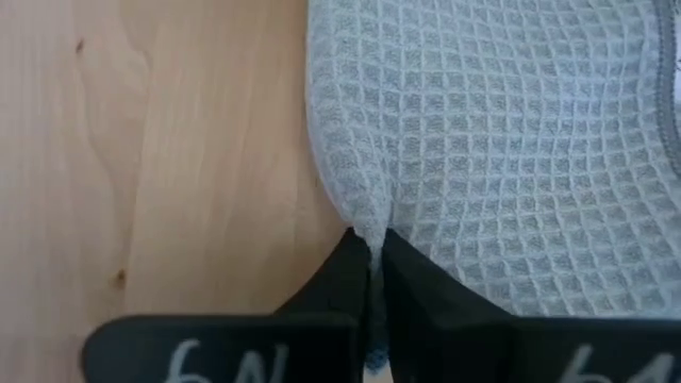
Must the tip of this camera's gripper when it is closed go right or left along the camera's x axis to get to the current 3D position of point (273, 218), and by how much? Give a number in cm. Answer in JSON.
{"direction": "left", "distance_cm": 3.0}

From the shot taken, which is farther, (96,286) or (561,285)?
(561,285)

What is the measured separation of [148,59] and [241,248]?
60mm

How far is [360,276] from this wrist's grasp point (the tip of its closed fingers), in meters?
0.036

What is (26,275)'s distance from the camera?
0.086 meters

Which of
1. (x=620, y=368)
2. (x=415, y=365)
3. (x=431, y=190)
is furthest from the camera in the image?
(x=431, y=190)

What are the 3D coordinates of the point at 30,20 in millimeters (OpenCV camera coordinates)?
(-83, -46, 92)

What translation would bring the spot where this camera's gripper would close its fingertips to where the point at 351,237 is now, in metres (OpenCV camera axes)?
(-0.007, -0.006, -0.013)

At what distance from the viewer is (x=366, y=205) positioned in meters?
0.100

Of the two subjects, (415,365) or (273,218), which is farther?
(273,218)

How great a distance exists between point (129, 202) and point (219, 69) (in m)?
0.045

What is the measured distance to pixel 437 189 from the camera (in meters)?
0.109

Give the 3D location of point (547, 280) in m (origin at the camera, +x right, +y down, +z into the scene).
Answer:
(0.069, 0.029, 0.113)

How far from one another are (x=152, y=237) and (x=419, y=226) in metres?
0.077

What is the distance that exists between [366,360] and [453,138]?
7.2 centimetres

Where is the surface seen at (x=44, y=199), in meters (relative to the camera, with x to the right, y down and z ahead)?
(-0.077, 0.002, 0.089)

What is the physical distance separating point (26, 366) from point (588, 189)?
0.178 m

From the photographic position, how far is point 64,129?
91 mm

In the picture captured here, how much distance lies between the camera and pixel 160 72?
0.097 metres

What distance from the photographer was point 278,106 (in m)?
0.103

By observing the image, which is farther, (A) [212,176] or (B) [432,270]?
(A) [212,176]

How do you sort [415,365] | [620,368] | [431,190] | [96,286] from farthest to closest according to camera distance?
[431,190] → [96,286] → [415,365] → [620,368]

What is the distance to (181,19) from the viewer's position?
0.100 m

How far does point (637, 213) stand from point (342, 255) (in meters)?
0.114

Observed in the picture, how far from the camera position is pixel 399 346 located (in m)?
0.078

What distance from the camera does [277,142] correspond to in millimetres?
102
